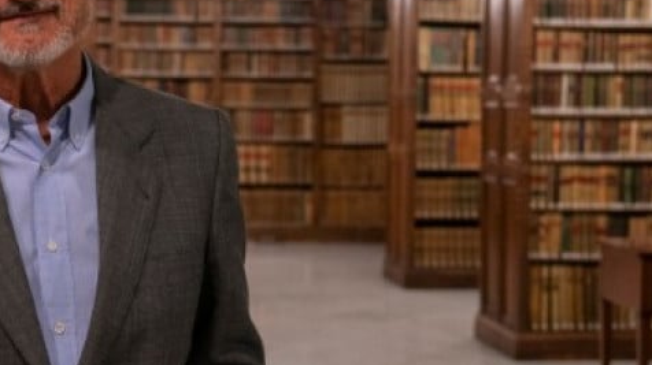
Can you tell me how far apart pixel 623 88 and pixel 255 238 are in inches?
275

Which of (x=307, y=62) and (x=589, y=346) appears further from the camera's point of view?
(x=307, y=62)

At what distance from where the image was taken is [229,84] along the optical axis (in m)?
16.0

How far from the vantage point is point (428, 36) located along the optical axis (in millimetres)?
12294

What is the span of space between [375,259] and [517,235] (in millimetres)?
5186

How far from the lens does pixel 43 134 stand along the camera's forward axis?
2.01 metres

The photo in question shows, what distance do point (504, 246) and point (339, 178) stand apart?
21.5 ft

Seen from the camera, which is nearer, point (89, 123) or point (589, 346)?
point (89, 123)

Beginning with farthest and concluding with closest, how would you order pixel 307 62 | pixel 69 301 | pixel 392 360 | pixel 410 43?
pixel 307 62 → pixel 410 43 → pixel 392 360 → pixel 69 301

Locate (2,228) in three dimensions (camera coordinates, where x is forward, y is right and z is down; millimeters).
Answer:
(1888, -390, 56)

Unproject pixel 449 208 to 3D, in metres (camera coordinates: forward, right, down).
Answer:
(12.43, 0.96, 0.20)

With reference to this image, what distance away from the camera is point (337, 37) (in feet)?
52.5

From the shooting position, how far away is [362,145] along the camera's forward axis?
16040 mm

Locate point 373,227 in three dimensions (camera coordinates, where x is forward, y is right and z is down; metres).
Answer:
(16.05, 0.48, 0.46)

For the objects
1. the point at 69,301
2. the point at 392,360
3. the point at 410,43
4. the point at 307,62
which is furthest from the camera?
the point at 307,62

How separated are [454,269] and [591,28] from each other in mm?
3431

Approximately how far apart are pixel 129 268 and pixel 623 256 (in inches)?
234

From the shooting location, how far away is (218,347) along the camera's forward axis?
208cm

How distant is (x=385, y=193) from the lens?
51.6 ft

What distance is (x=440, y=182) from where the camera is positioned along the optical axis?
40.7 feet

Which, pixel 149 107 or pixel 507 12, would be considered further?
pixel 507 12

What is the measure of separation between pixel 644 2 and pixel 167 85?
712cm

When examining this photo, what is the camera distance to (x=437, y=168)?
487 inches
